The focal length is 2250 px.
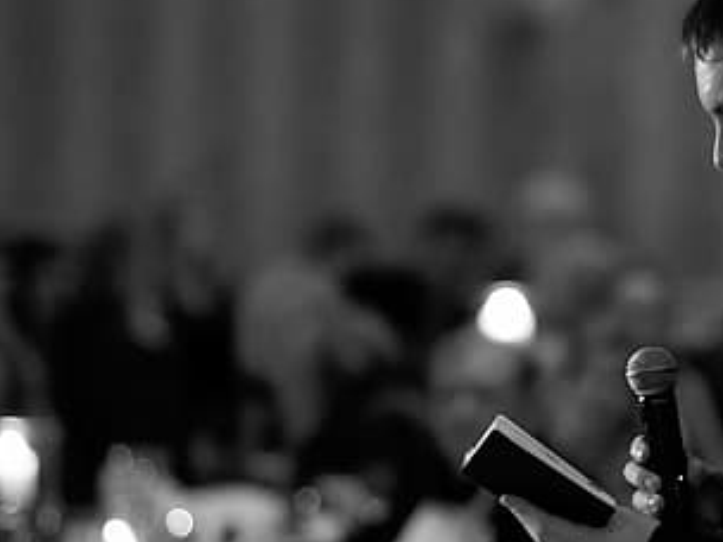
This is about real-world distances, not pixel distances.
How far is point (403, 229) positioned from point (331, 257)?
5.67 feet

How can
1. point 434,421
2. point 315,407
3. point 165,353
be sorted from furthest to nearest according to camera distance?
point 165,353 → point 315,407 → point 434,421

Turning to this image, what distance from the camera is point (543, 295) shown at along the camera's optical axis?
24.2 feet

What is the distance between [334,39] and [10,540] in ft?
19.7

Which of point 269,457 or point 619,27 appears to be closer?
point 269,457

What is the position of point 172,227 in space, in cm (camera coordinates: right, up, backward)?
(-73, 17, -883)

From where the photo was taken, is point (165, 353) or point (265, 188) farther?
point (265, 188)

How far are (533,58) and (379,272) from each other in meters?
3.41

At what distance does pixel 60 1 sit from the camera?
10.9 metres

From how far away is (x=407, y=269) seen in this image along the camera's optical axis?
7750mm

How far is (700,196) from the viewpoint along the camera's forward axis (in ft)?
34.7

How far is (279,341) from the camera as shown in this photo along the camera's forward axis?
21.9 feet

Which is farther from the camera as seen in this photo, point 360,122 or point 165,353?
point 360,122

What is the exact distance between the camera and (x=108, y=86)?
1083cm

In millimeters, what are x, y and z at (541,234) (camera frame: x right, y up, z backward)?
(769, 158, -9645)

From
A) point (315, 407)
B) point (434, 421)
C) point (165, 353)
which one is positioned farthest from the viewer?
point (165, 353)

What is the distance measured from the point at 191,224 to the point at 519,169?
81.4 inches

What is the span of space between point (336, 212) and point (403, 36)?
36.6 inches

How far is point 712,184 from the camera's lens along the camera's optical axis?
10.5 metres

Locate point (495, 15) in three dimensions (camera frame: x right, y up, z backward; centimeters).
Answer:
(64, 122, -1077)

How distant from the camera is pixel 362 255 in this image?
8.87 metres

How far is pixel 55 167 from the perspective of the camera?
1083 centimetres

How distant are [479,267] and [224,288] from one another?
106cm
